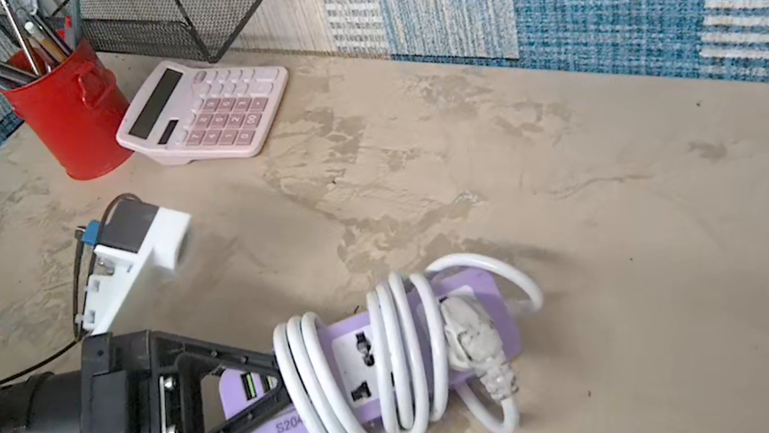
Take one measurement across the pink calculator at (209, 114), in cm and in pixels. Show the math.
Real size ≈ 15.1 cm
Edges: (127, 110), (273, 118)
Apparent size = sqrt((273 - 127)^2 + (118 - 110)^2) = 146 px
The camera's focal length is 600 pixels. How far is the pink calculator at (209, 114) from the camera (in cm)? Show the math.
Distance = focal length * real size / apparent size = 600 * 15.1 / 146 = 62.1 cm
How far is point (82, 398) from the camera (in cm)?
28.4
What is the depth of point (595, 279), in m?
0.37
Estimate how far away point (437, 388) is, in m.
0.29
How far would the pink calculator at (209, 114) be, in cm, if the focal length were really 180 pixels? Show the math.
Distance = focal length * real size / apparent size = 180 * 15.1 / 146 = 18.6 cm
